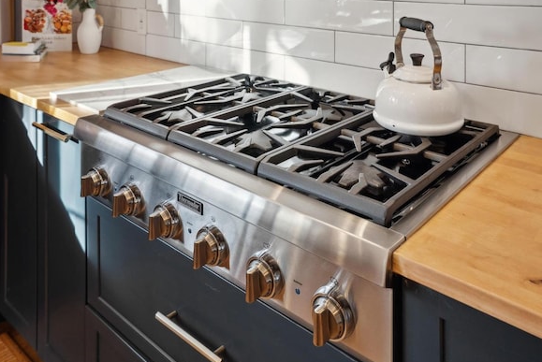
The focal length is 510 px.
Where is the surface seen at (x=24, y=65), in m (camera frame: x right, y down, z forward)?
(-0.95, -0.45, 1.98)

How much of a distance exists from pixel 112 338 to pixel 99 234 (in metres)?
0.27

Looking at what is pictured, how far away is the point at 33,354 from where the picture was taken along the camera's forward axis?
6.33 ft

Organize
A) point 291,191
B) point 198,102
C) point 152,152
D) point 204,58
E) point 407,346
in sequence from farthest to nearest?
1. point 204,58
2. point 198,102
3. point 152,152
4. point 291,191
5. point 407,346

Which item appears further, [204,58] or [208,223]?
[204,58]

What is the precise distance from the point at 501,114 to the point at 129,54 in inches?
62.5

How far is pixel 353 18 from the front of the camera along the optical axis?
1.45 metres

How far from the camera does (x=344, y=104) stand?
1.36 meters

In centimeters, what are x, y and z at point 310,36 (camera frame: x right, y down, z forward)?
(12, -44, 157)

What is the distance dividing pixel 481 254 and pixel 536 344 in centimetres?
13

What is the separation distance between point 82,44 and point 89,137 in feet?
3.76

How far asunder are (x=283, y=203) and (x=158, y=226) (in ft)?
1.07

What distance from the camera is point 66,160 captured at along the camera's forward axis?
4.65 feet

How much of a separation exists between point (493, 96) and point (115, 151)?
2.98 ft

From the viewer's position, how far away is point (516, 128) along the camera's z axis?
1.21 metres

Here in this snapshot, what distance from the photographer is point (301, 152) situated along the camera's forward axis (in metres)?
1.00

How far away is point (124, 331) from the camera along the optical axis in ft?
4.21

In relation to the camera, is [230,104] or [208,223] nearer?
[208,223]

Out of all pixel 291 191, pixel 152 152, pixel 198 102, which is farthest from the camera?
pixel 198 102

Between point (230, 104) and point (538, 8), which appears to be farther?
point (230, 104)

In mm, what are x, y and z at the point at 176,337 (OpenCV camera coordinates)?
(-210, 347, 1125)

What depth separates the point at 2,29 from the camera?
2.37m

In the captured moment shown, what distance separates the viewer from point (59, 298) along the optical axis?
1561 millimetres
